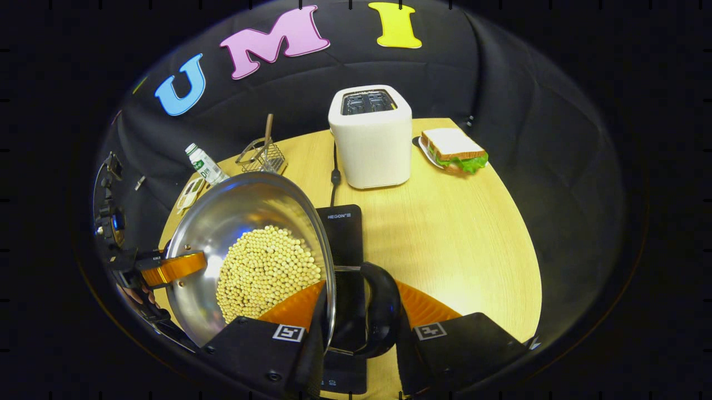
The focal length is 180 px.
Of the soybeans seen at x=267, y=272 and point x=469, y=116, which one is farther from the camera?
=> point x=469, y=116
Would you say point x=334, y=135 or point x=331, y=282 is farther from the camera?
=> point x=334, y=135
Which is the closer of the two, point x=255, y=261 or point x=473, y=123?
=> point x=255, y=261
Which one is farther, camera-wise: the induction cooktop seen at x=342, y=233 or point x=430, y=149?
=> point x=430, y=149
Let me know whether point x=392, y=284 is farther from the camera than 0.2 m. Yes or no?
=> no
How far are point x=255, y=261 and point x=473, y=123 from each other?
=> approximately 1.048 m
